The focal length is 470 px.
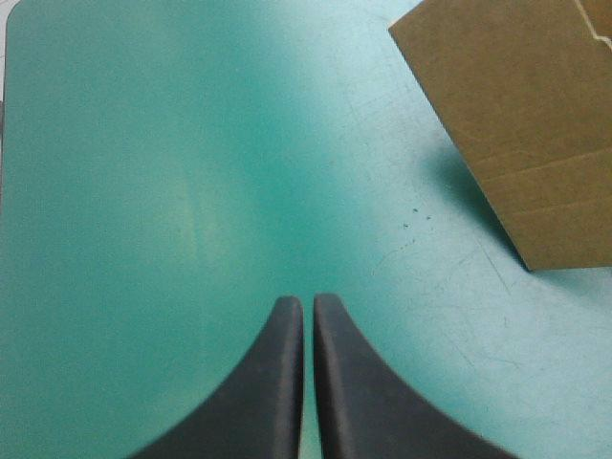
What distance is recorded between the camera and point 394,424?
65mm

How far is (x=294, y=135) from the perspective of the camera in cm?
39.6

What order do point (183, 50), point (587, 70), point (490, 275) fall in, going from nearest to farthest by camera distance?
point (587, 70)
point (490, 275)
point (183, 50)

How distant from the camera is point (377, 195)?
0.36 m

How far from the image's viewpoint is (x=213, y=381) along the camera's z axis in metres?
0.33

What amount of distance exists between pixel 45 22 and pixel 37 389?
15.99 inches

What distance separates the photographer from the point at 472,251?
12.73 inches

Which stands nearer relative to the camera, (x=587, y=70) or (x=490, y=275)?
(x=587, y=70)

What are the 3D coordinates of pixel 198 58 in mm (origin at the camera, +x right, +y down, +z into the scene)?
(-100, -143, 461)

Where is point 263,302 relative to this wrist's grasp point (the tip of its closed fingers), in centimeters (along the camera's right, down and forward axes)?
(-3.0, 4.0, 22.7)

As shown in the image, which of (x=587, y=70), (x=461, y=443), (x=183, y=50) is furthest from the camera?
(x=183, y=50)

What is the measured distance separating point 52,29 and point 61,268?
0.30m

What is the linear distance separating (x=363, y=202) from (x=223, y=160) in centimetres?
13.0

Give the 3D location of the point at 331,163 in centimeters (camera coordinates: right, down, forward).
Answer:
(2.3, -3.4, 37.7)

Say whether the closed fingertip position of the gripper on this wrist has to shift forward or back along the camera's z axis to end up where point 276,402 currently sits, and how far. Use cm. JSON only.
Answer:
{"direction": "back", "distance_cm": 4.8}

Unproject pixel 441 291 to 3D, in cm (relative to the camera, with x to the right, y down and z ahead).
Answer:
(9.4, 5.7, 31.9)

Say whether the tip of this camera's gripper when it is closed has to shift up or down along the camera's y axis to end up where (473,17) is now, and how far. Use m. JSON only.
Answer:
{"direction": "up", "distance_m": 0.114}

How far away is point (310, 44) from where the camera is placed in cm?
43.1

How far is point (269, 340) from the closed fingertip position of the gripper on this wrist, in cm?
2.9

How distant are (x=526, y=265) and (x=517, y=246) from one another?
0.071 feet

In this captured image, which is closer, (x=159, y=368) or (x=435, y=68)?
(x=435, y=68)

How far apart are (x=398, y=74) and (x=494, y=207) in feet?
0.52

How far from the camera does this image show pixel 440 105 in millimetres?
258

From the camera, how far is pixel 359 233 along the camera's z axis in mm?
348

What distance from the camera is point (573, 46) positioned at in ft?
0.62

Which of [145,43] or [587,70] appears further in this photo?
[145,43]

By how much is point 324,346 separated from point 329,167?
29.1cm
